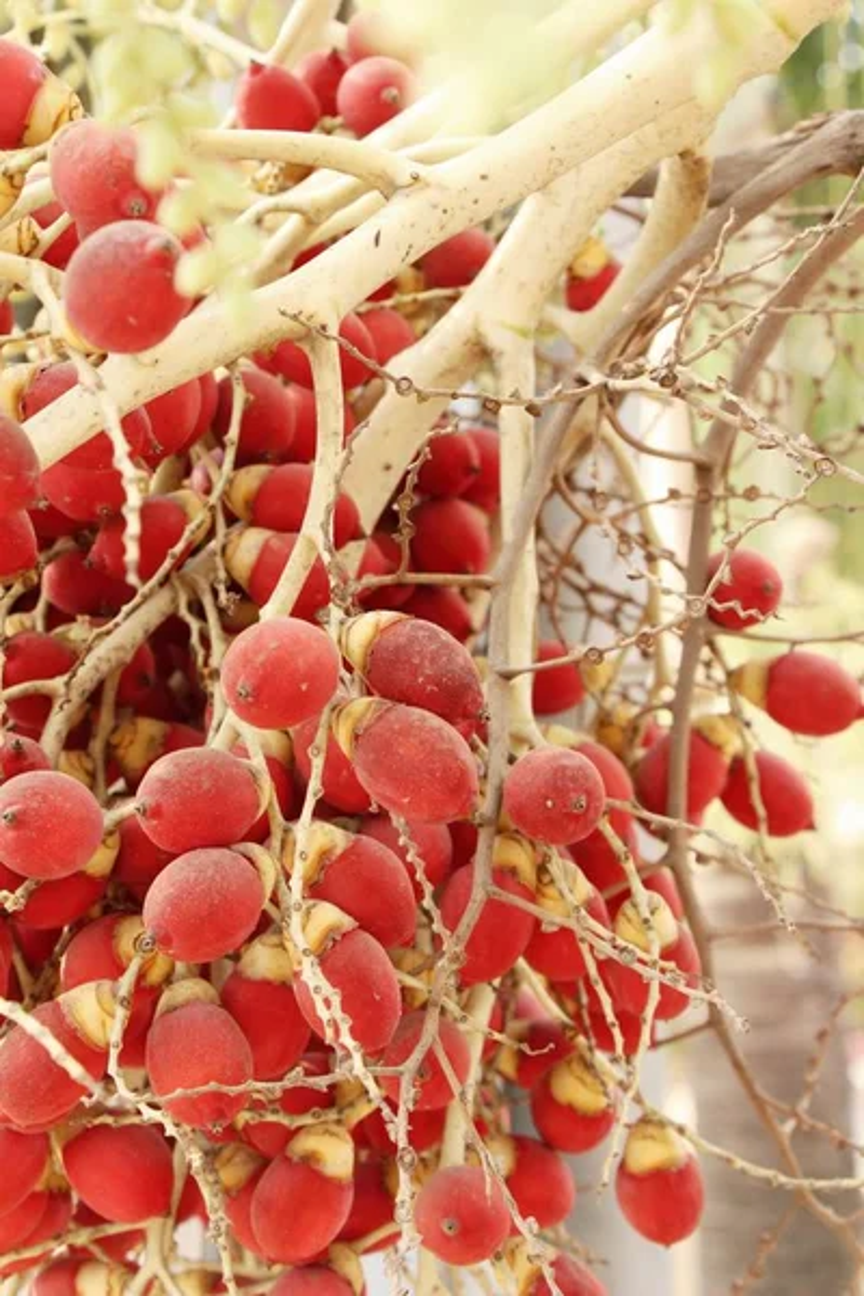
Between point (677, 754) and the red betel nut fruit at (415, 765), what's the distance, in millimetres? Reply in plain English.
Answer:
The distance is about 135 mm.
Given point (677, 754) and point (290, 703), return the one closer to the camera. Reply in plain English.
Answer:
Point (290, 703) is closer.
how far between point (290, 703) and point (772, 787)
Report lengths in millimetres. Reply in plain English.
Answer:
It's about 189 mm.
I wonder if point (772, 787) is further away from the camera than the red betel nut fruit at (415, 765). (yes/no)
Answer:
yes
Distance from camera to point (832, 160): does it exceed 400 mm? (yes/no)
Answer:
yes
